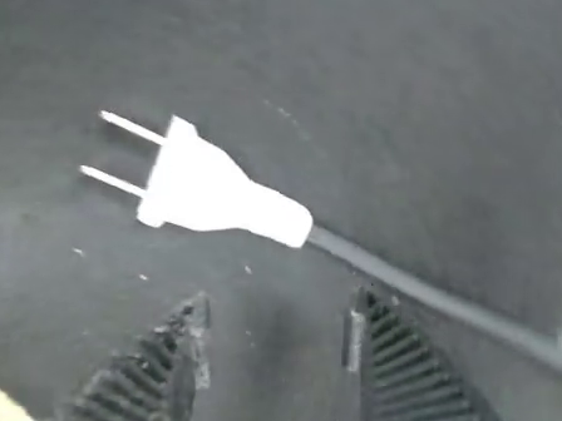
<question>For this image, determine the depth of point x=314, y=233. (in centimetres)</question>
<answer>about 14.7cm</answer>
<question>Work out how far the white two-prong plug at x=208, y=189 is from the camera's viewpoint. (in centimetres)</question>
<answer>about 13.8cm</answer>
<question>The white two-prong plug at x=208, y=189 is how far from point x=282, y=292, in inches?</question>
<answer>about 1.4in</answer>
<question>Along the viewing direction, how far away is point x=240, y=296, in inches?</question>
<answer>about 5.9in</answer>
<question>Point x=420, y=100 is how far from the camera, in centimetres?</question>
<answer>about 13.9cm</answer>
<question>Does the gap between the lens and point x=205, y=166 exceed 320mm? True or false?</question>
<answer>false</answer>
